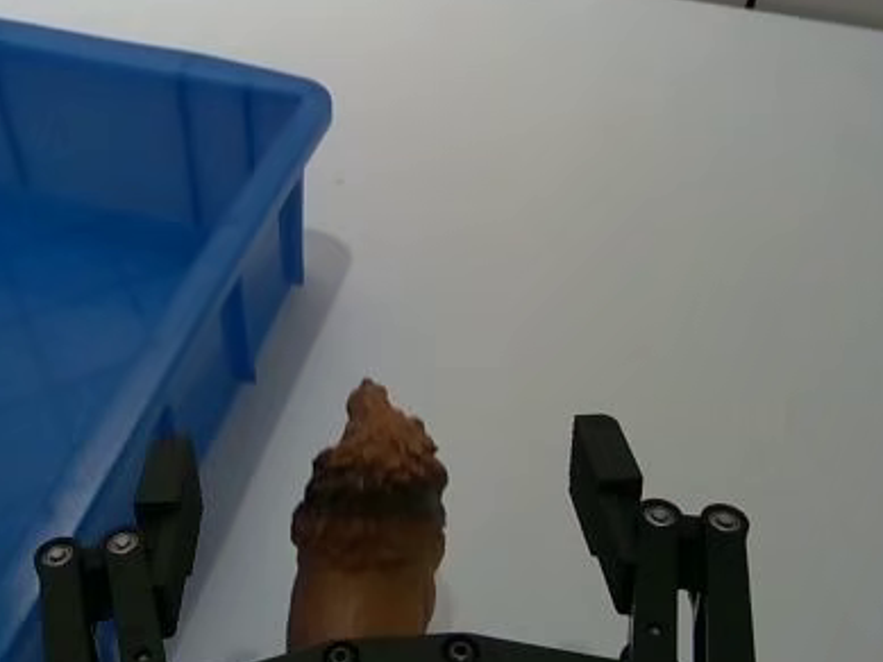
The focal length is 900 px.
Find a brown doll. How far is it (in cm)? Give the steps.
Pixel: (371, 511)
Opposite edges: (296, 513), (444, 518)
Apparent span = √((444 - 296)² + (518 - 513)²) = 148 px
True span ≈ 3.2 cm
Depth = focal length · true span / apparent span = 900 · 3.2 / 148 = 19.5 cm
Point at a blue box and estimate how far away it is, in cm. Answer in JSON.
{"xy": [12, 234], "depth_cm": 33.2}
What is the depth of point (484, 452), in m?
0.274
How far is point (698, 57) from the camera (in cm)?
45.2
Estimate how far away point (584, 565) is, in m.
0.247
